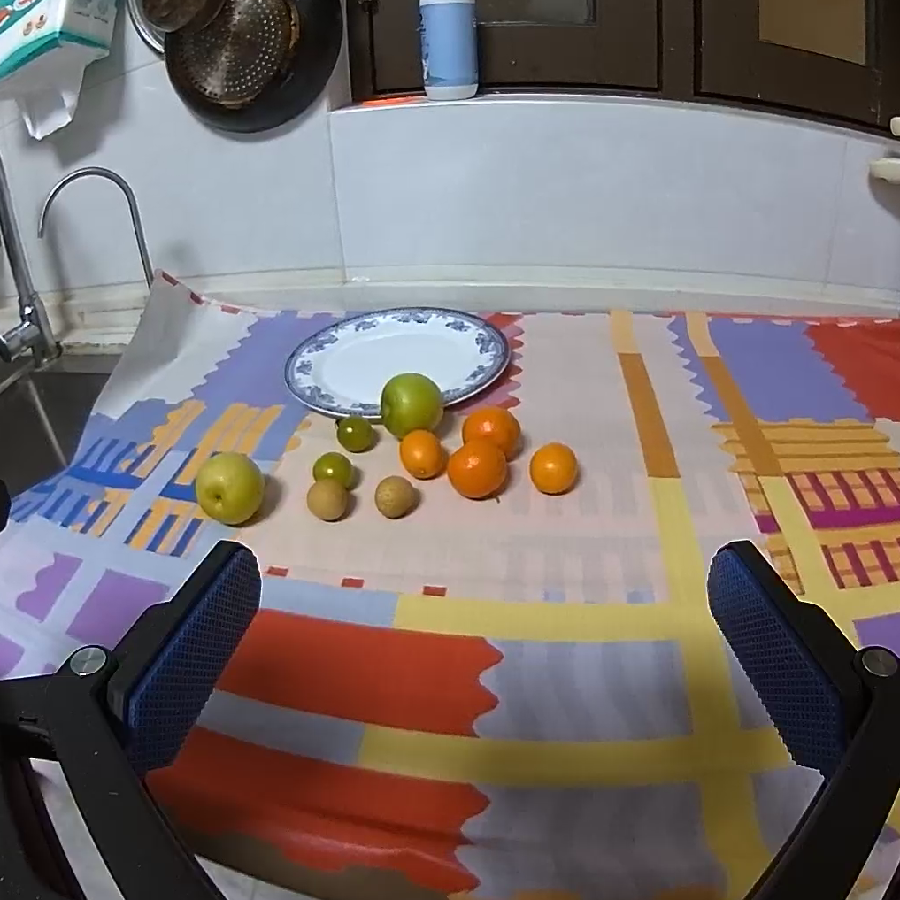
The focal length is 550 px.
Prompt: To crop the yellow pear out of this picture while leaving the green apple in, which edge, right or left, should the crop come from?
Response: left

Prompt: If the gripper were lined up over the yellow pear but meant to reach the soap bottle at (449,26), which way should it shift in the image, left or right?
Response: right

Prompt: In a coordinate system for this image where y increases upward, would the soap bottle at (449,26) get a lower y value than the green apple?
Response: no

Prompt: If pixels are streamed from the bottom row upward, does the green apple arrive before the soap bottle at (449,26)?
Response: yes

